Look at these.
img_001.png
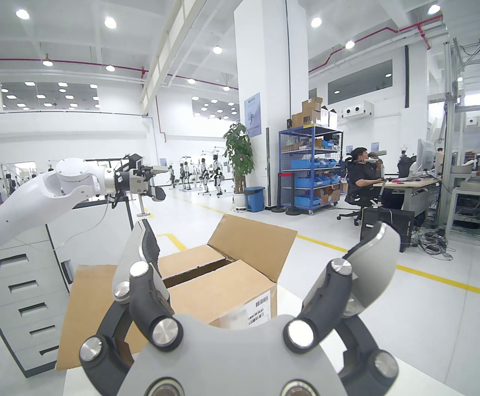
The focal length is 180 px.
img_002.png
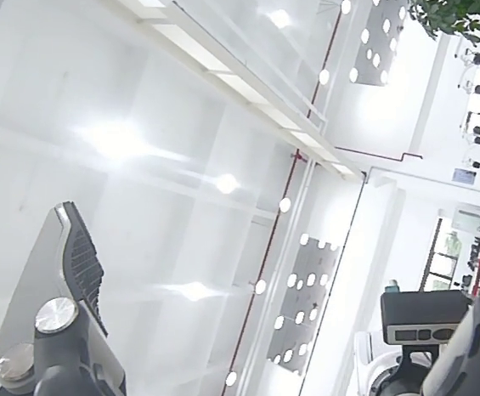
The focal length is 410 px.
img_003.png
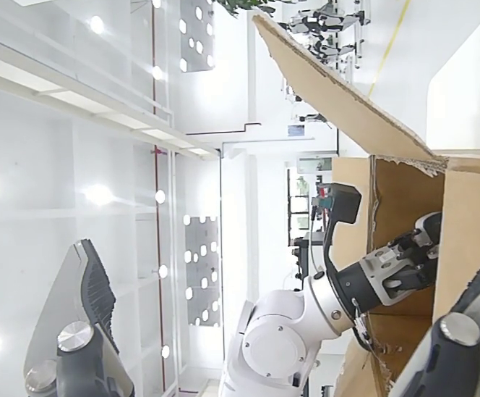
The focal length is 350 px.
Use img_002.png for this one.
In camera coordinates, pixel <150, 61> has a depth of 172.6 inches.
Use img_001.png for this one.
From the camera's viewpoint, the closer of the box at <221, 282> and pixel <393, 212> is the box at <221, 282>.
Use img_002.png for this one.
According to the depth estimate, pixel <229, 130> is 208.6 inches from the camera.
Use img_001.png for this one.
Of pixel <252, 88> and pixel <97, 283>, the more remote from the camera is pixel <252, 88>.
